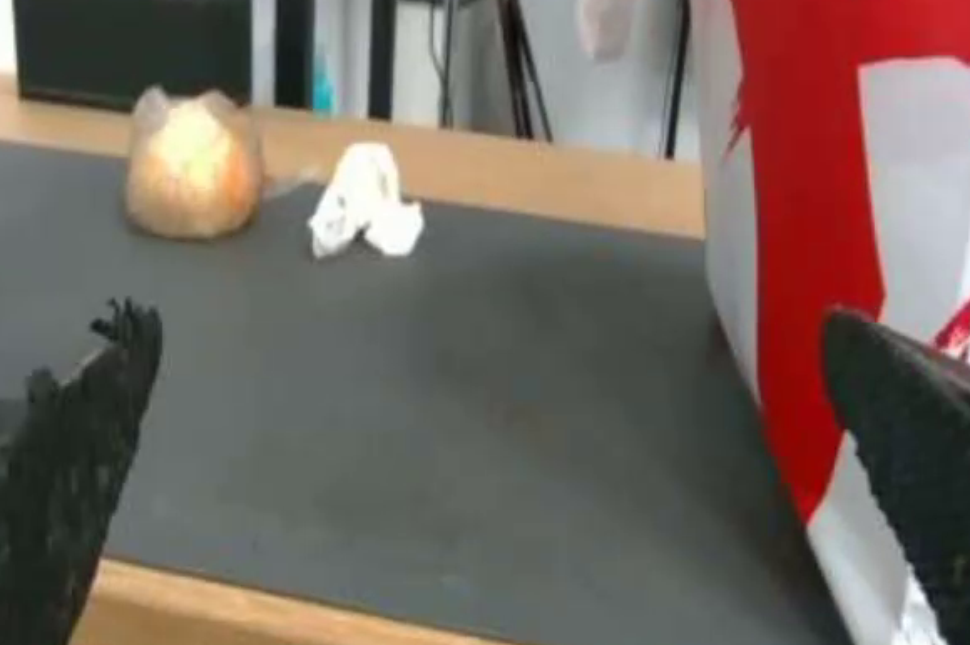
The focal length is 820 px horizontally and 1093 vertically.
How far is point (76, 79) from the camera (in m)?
0.83
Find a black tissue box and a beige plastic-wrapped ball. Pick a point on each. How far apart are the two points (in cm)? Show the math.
Black tissue box: pixel (96, 37), depth ~ 81.5 cm
Beige plastic-wrapped ball: pixel (196, 174), depth ~ 49.1 cm
Gap in the image plane ~ 24.7 cm
Depth gap = 81.5 - 49.1 = 32.4 cm
Total distance = sqrt(gap in the image plane**2 + depth gap**2) = sqrt(24.7**2 + 32.4**2) = 40.7 cm
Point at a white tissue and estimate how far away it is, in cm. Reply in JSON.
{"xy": [363, 204], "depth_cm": 51.8}
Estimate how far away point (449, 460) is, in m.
0.32
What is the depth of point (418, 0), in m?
2.07
